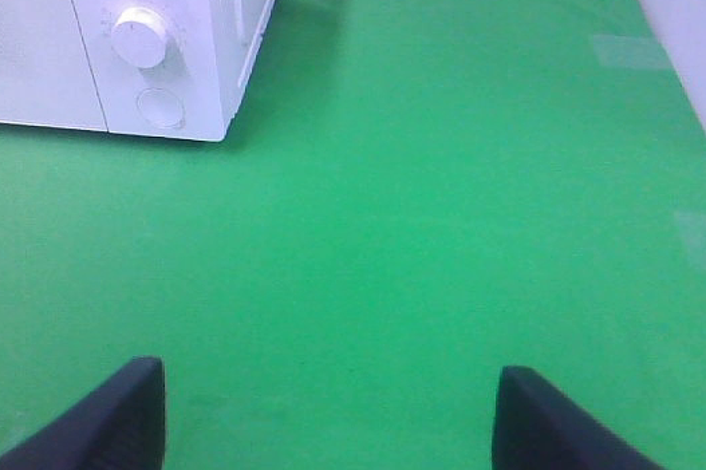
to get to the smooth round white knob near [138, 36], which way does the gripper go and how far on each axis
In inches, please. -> 5 inches to the left; 1 inch up; 14 inches forward.
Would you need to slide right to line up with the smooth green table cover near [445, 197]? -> Yes.
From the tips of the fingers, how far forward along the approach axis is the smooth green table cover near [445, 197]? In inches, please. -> 15 inches.
